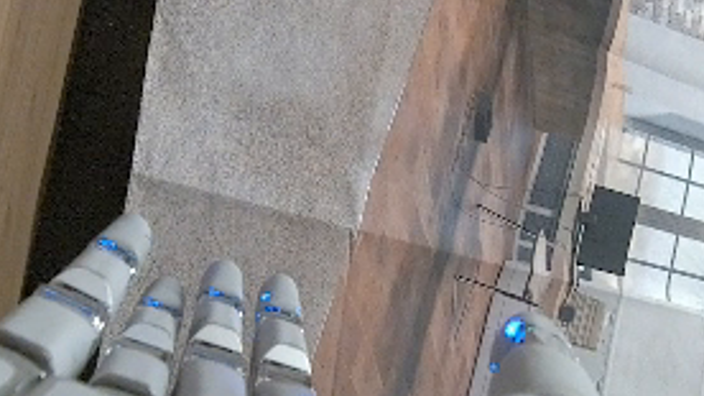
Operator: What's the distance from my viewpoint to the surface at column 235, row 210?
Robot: Approximately 0.469 m
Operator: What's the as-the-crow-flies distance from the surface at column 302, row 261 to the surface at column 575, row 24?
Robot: Approximately 0.345 m
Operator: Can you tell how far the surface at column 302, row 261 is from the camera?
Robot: Approximately 0.483 m
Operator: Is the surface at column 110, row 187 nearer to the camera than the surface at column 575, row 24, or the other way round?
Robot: The surface at column 110, row 187
